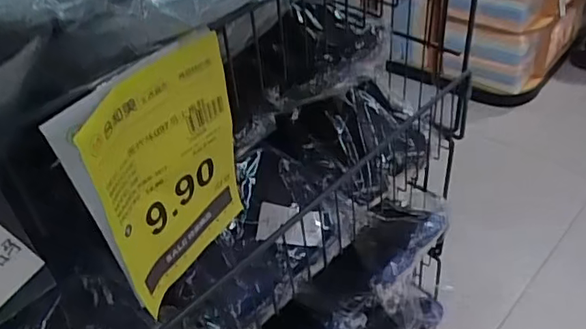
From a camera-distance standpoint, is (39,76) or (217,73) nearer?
(39,76)

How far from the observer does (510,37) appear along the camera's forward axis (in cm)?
221.2

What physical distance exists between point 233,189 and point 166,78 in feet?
0.514

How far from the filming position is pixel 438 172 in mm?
949

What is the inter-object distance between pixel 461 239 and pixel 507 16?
91.2 centimetres

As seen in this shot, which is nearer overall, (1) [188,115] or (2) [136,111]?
(2) [136,111]

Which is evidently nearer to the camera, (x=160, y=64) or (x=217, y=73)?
(x=160, y=64)

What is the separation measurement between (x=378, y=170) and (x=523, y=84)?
196.6cm

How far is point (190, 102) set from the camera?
416 mm

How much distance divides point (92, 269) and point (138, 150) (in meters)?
0.185

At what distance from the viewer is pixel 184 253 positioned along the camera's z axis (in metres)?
0.481

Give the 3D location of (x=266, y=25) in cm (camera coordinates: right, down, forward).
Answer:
(-2.3, -11.8, 46.5)

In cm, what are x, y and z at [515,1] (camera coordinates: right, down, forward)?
(89.6, -65.4, 217.5)

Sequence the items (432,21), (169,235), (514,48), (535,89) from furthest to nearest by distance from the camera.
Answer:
1. (535,89)
2. (514,48)
3. (432,21)
4. (169,235)

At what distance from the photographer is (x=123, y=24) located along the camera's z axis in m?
0.345

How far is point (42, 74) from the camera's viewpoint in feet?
1.148

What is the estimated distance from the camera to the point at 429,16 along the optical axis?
2.573 feet

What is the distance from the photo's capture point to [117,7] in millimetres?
341

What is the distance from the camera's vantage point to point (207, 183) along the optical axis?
47.9 cm

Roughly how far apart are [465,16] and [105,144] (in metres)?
2.098

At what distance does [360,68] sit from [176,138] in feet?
1.349

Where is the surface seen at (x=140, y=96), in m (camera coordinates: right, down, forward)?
(-0.105, -0.047, 0.377)

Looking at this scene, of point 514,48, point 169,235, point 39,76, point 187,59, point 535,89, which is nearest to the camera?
point 39,76
